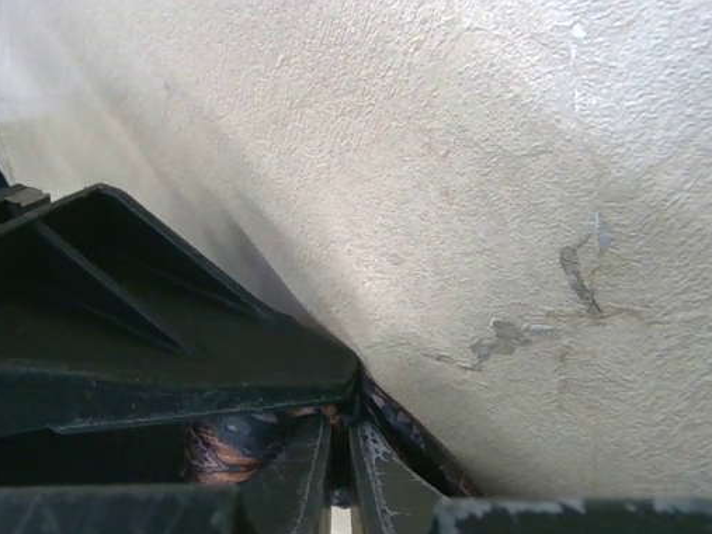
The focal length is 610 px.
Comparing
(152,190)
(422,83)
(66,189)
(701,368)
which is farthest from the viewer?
(66,189)

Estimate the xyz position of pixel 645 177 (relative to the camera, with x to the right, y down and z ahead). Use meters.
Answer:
(0.038, -0.012, 0.081)

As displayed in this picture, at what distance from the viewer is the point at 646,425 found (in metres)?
0.09

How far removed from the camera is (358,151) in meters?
0.12

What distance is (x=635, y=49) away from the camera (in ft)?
0.25

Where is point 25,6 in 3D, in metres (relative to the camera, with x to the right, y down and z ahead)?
(-0.141, -0.111, 0.259)

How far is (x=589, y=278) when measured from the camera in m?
0.09

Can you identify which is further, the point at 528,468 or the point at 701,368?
the point at 528,468

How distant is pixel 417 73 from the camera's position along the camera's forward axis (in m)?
0.10

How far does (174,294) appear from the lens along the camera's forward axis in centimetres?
14.8

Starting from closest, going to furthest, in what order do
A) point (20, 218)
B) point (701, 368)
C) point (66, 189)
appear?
1. point (701, 368)
2. point (20, 218)
3. point (66, 189)

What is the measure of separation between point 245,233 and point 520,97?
0.10 meters

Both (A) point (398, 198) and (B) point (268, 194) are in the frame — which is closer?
(A) point (398, 198)

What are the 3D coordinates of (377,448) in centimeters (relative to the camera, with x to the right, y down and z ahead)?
(0.4, 3.6, 12.0)

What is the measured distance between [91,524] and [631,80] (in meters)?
0.08

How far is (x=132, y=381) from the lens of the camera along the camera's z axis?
4.65 inches

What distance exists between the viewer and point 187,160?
18.5cm

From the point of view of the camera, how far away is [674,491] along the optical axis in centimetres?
9.2

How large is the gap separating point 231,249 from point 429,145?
8.9 cm

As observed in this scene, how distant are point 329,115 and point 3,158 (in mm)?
346

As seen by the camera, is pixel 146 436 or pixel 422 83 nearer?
pixel 422 83

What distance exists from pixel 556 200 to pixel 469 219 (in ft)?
0.06
